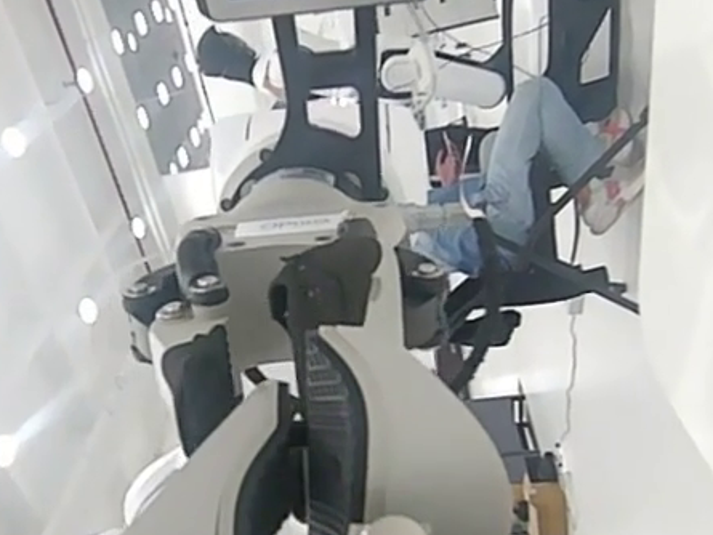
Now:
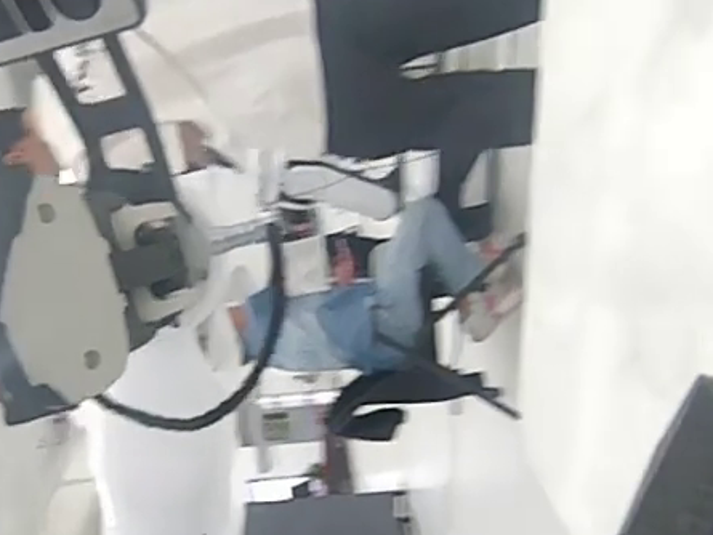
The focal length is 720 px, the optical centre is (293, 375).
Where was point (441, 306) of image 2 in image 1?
[558, 197]
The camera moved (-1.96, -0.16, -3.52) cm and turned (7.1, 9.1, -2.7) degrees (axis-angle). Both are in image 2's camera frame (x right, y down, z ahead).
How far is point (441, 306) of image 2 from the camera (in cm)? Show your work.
Same point in image 1: (558, 197)
Lens distortion: small
With the camera's turn undone = (558, 197) rotated by (-7.1, -9.1, 2.7) degrees = (436, 304)
Disparity in x = 436 - 441 = -5 px, too small to triangulate
Depth by eye ≈ 273.1 cm
